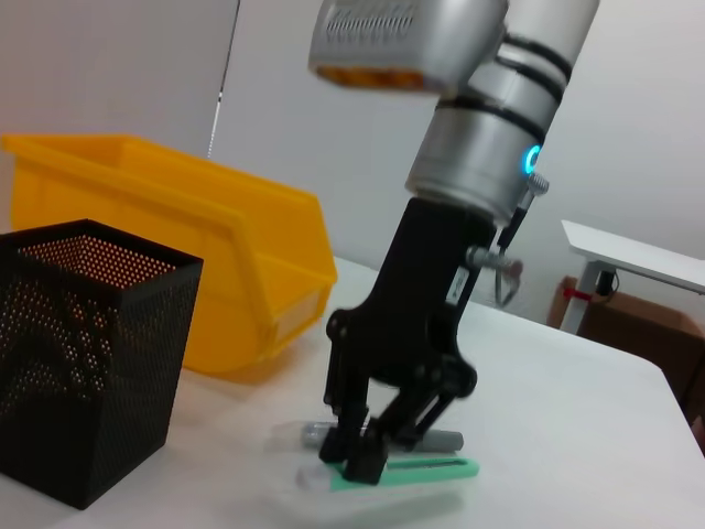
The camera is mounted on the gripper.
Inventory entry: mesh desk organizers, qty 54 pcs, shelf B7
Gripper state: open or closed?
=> Partly open
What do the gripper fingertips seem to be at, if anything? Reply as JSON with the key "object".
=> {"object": "slim green tool with a slot in its handle"}
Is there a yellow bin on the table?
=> Yes, there's a yellow bin on the table.
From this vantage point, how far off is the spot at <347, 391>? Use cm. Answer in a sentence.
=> The photo places the spot at <347, 391> at a depth of 33.0 cm.
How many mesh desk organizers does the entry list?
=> The entry lists 54 pcs.
